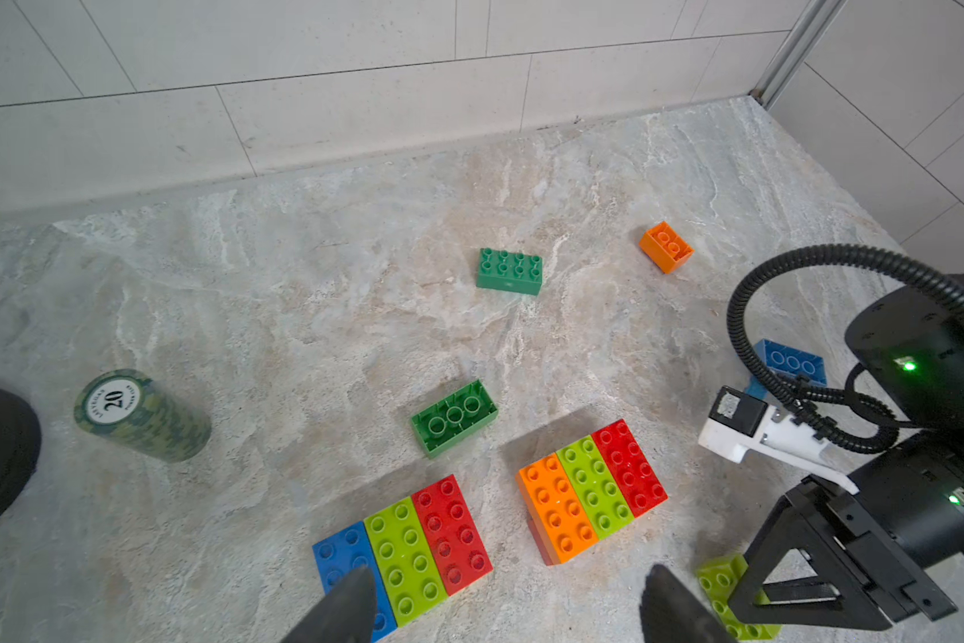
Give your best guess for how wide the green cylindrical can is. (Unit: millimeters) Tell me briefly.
The width of the green cylindrical can is 40 millimetres.
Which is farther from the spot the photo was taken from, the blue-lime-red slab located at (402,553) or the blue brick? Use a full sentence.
Comparing how far the blue-lime-red slab located at (402,553) and the blue brick are from the camera, the farther is the blue brick.
